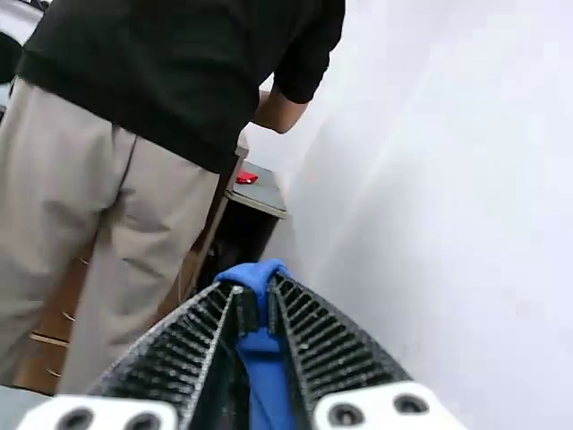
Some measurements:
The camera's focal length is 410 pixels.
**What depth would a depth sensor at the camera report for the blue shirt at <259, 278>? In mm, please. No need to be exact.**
About 126 millimeters

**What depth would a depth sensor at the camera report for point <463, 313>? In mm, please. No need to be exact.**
About 775 millimeters

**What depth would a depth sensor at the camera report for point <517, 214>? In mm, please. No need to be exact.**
About 736 millimeters

